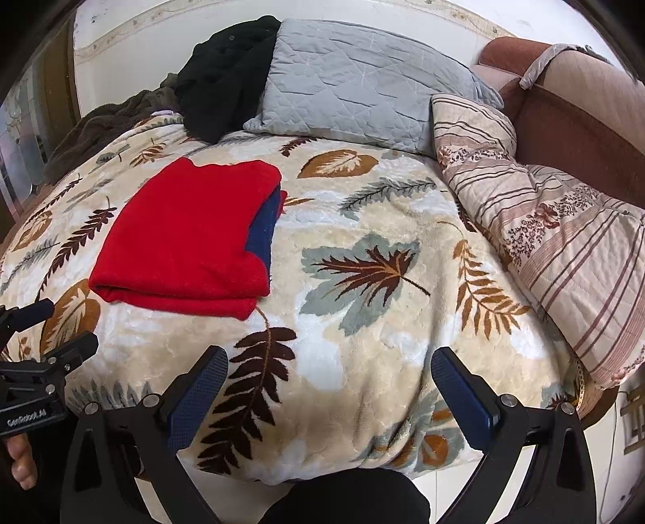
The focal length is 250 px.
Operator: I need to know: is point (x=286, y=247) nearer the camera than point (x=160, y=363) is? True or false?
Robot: false
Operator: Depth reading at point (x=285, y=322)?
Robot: 22.2 centimeters
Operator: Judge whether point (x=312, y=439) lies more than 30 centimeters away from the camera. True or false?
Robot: false
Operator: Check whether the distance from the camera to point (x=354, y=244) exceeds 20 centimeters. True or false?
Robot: true
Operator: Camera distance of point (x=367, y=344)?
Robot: 21.3 centimeters
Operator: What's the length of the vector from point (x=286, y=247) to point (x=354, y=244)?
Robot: 8.1 centimeters
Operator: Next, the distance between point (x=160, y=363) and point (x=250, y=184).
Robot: 22.2 centimeters
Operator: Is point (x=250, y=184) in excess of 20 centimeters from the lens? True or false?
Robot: true
